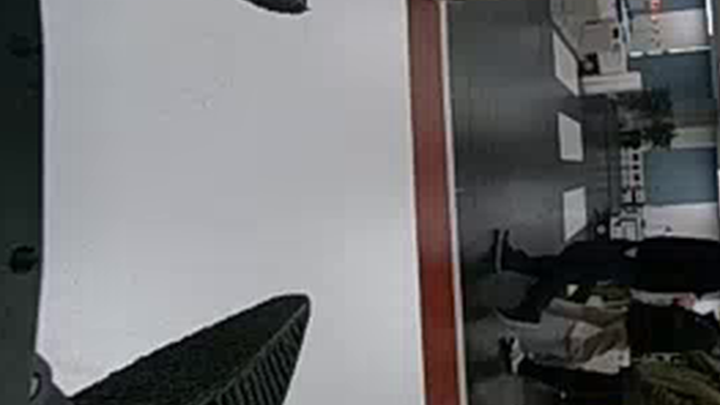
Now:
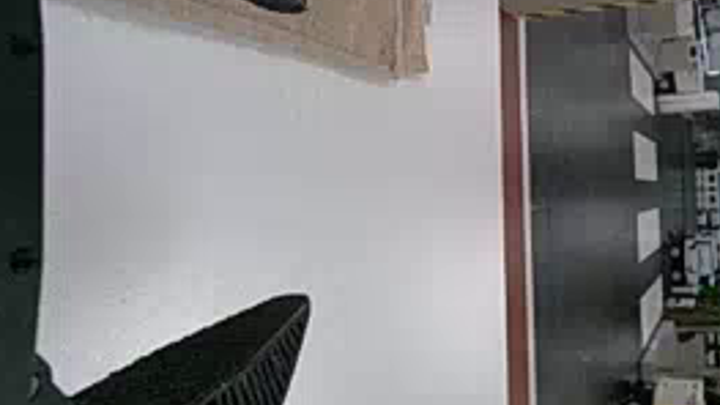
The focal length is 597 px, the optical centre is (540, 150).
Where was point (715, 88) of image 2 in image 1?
[638, 69]
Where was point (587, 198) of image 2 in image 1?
[512, 179]
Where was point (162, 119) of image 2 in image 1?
[73, 113]
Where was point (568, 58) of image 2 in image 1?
[491, 41]
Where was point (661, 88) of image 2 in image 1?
[585, 70]
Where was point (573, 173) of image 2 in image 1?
[498, 154]
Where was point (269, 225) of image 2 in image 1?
[181, 209]
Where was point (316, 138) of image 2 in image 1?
[224, 127]
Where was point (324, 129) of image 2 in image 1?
[232, 119]
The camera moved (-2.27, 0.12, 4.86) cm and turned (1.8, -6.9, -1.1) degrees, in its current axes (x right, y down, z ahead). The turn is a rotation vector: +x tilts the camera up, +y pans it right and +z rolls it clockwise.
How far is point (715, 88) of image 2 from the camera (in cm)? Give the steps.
Match in image 1: (638, 69)
Lens distortion: small
With the camera's turn undone = (638, 69) rotated by (-1.8, 6.9, 1.1) degrees = (715, 89)
Disparity in y = 89 - 88 = 1 px, too small to triangulate
Depth by eye ≈ 915.3 cm
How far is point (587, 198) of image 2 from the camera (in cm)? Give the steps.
Match in image 1: (512, 179)
Lens distortion: small
With the camera's turn undone = (512, 179) rotated by (-1.8, 6.9, 1.1) degrees = (583, 198)
Disparity in x = 583 - 587 = -4 px, too small to triangulate
Depth by eye ≈ 450.4 cm
